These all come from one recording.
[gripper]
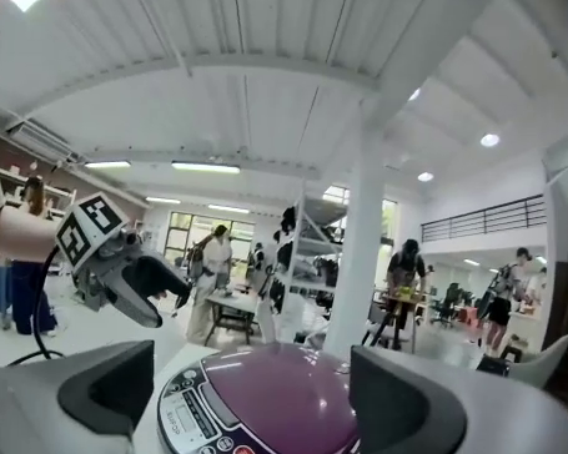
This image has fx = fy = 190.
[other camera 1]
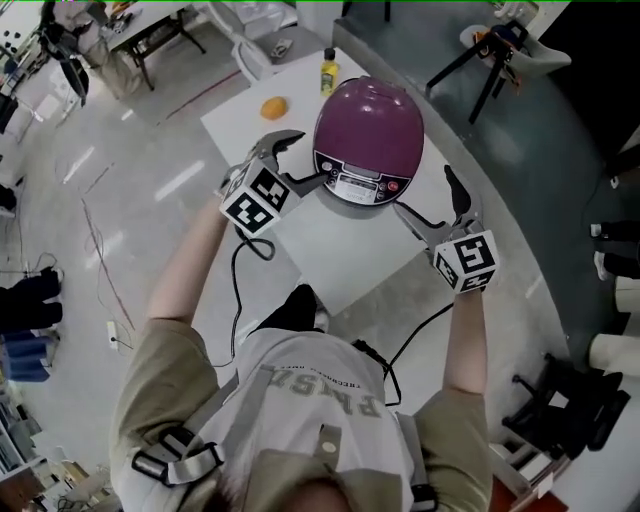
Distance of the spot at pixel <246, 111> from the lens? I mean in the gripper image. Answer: 2.09m
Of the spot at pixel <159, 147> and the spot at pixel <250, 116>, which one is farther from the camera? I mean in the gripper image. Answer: The spot at pixel <159, 147>
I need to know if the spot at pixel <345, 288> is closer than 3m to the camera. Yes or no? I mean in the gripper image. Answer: Yes
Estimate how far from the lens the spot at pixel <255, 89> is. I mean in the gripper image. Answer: 1.75m
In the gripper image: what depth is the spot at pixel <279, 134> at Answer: 2.47m
